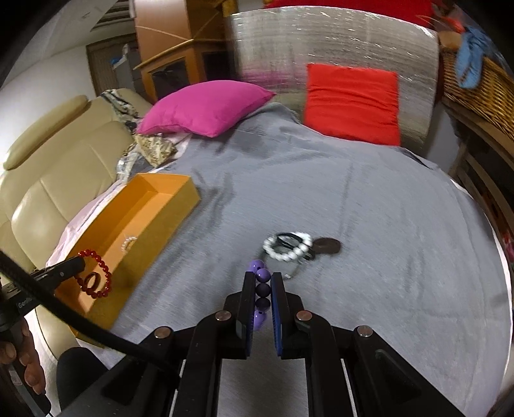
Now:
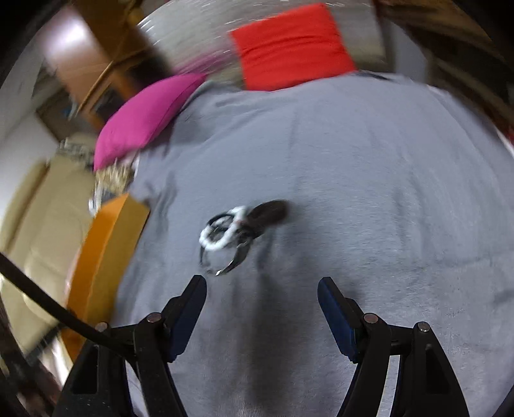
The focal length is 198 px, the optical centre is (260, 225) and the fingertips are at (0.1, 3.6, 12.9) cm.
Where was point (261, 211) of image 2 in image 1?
[322, 243]
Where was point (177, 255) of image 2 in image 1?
[226, 251]
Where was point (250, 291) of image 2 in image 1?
[302, 298]
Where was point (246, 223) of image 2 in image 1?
[312, 248]
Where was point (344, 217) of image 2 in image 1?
[373, 265]
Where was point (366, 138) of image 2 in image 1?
[398, 213]
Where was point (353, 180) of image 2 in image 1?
[384, 241]
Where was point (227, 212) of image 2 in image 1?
[292, 233]
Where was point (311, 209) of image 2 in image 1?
[353, 252]
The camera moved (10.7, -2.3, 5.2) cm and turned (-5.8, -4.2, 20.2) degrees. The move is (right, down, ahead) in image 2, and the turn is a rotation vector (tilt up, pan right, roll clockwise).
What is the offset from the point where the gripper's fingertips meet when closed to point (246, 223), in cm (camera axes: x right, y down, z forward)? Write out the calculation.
In image 1: (312, 248)
Lens distortion: small
Corrected for the turn = (312, 248) rotated by (5.8, 4.2, -20.2) degrees = (329, 206)
Parallax in x = 329 − 246 = 83 px
Pixels from centre = 329 − 260 = 69 px
Depth = (focal length × move right − pixels from centre × move ahead) ÷ parallax = (198 × 10.7 − 69 × 5.2) ÷ 83 = (2118.6 − 358.8) ÷ 83 = 1759.8 ÷ 83 = 21.2 cm
Right of the camera = (x − centre x) × depth ÷ focal length = (246 − 260) × 21.2 ÷ 198 = -1.5 cm
Down from the camera = (y − centre y) × depth ÷ focal length = (223 − 225) × 21.2 ÷ 198 = -0.2 cm
Offset = (right, down, depth) − fingertips = (-1.5, -0.2, 21.2) − (0.1, 3.6, 12.9) = (-1.6, -3.8, 8.3) cm
Between the fingers? no
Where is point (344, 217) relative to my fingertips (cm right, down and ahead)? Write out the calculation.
In image 1: (373, 265)
Lens distortion: too large to triangulate
Depth ≈ 19.2 cm
Right of the camera ≈ 8.7 cm
Down from the camera ≈ -0.8 cm
Offset = (right, down, depth) − fingertips = (8.7, -0.8, 19.2) − (0.1, 3.6, 12.9) = (8.6, -4.4, 6.3) cm
Between the fingers? no
